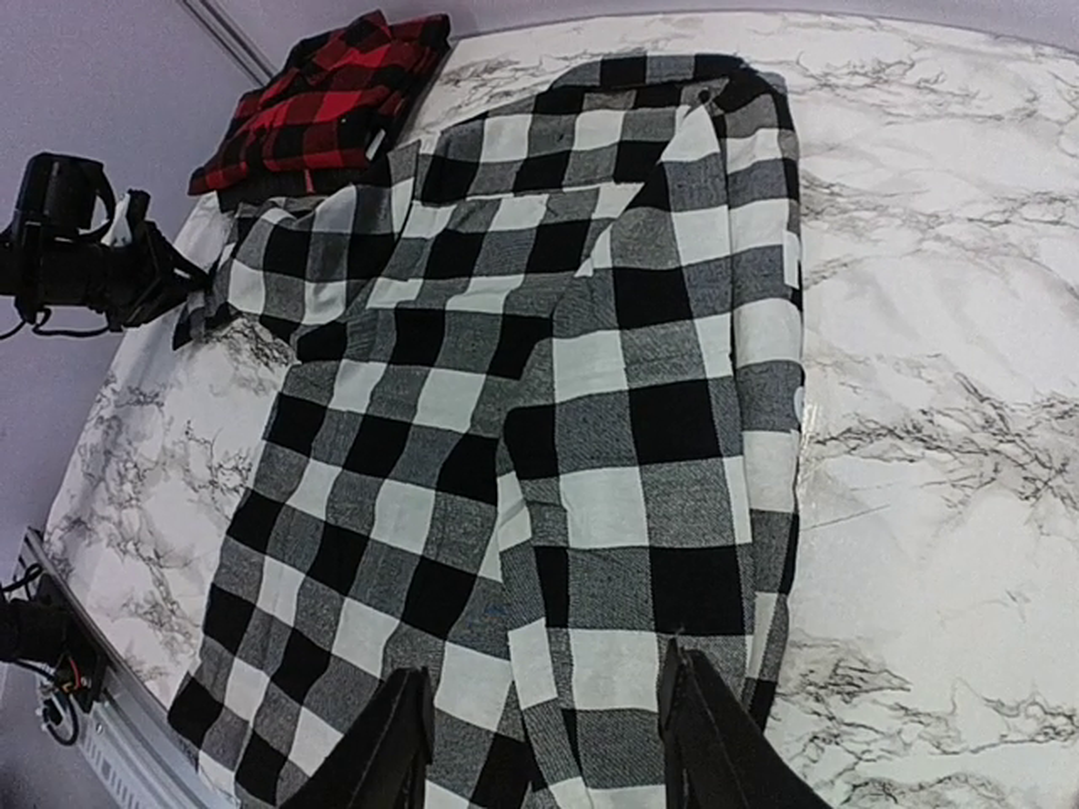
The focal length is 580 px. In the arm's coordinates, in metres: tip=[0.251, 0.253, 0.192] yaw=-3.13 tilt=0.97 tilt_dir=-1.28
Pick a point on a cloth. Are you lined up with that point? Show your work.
Cloth: at (523, 481)
Where the gripper would land, going straight down: (673, 669)
Error right in the image ≈ -0.064 m
Error up in the image ≈ 0.096 m
Image right, in the arm's axes = (cos(yaw), sin(yaw)) = (cos(-3.13), sin(-3.13)) = (-1.000, -0.012)
Image up, in the arm's axes = (-sin(yaw), cos(yaw)) = (0.012, -1.000)
Move = error right × image right + error up × image up = -0.064 × (-1.000, -0.012) + 0.096 × (0.012, -1.000) = (0.065, -0.095) m
New position = tip + move = (0.251, 0.253) + (0.065, -0.095) = (0.316, 0.158) m
Length of the move = √(0.065² + (-0.095)²) = 0.115 m
Lined up (within 0.02 m)? 0.115 ≥ 0.02, so no
